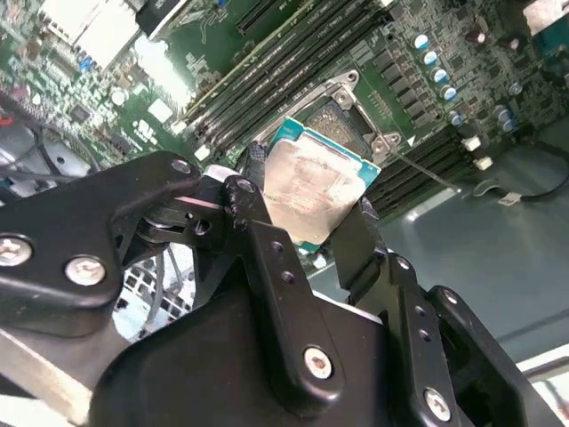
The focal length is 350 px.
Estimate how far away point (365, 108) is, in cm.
24.4
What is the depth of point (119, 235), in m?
0.083
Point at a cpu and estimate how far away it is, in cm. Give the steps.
Position in the image: (316, 190)
Endpoints: (267, 151), (346, 214)
Apparent size = sqrt((346 - 267)^2 + (214 - 151)^2) = 101 px
Actual size ≈ 4.3 cm
Depth = focal length * actual size / apparent size = 350 * 4.3 / 101 = 14.9 cm
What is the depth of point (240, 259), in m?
0.090
